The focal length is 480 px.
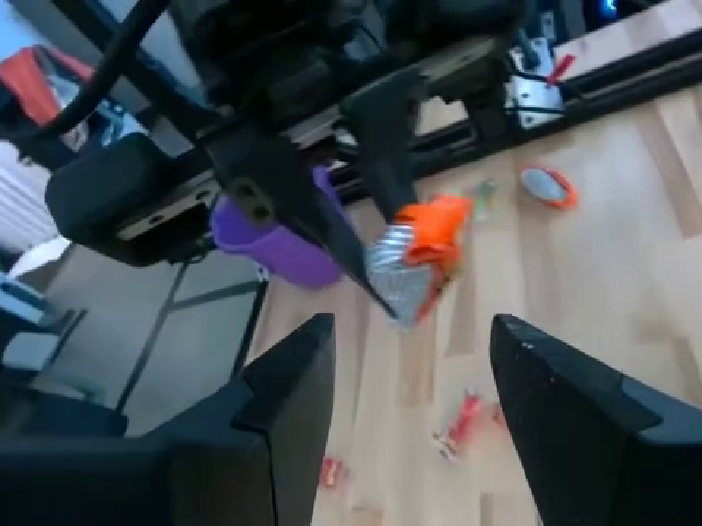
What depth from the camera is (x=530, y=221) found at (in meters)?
0.51

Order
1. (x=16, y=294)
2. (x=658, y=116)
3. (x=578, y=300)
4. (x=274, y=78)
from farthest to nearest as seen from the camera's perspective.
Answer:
(x=16, y=294) → (x=658, y=116) → (x=578, y=300) → (x=274, y=78)

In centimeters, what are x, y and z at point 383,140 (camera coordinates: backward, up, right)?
(-17.3, 4.5, 1.2)

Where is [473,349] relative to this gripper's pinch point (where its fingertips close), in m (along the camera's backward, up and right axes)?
(-0.351, -0.067, 0.103)

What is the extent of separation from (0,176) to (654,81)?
165.92 inches

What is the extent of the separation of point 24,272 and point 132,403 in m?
2.29

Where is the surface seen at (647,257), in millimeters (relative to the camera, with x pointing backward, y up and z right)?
(-414, 5, 269)

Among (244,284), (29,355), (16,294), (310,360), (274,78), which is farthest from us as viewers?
(16,294)

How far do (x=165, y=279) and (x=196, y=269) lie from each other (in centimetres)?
25.5

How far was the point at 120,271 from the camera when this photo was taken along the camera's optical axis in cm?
321.5

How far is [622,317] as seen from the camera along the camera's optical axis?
1.294 feet

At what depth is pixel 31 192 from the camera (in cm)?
370.3

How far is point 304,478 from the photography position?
7.8cm

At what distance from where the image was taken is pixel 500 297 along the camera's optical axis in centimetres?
47.7

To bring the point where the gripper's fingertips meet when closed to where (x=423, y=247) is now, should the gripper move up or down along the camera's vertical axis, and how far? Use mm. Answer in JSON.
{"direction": "up", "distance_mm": 23}

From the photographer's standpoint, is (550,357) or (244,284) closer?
(550,357)

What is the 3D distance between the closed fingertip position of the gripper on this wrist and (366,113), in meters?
0.09

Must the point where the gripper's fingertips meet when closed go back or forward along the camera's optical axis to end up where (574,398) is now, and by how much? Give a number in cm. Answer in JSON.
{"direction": "back", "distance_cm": 3.8}

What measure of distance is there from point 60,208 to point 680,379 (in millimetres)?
404

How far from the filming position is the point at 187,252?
0.21 metres

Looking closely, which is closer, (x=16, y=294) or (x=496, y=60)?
(x=496, y=60)

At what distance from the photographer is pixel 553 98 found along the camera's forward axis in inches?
22.50

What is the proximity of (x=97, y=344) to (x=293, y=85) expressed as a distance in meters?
2.99

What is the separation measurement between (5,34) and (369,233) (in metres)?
3.94

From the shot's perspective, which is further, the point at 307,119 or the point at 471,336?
the point at 471,336

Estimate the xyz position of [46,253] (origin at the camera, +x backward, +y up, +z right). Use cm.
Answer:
(-385.5, 7.5, -238.3)

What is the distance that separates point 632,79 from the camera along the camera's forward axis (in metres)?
0.55
